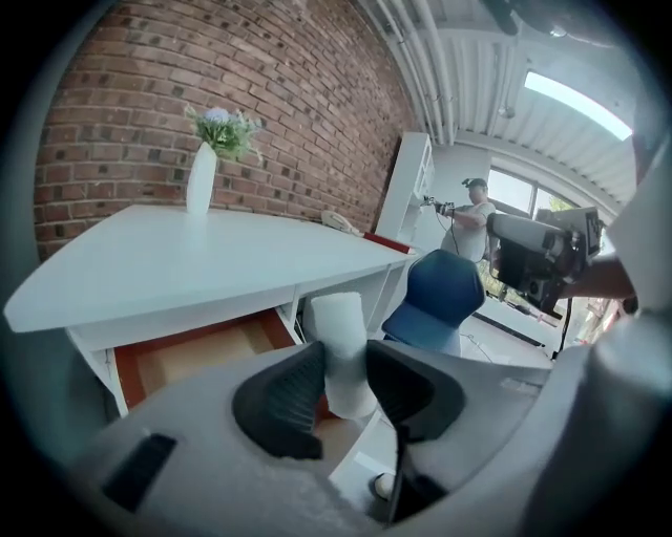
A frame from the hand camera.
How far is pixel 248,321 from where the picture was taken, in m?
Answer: 0.339 meters
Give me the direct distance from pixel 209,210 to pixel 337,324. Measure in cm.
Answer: 64.3 centimeters
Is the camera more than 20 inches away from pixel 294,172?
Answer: Yep
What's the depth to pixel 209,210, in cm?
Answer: 46.3 centimeters
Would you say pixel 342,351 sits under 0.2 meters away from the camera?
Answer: Yep
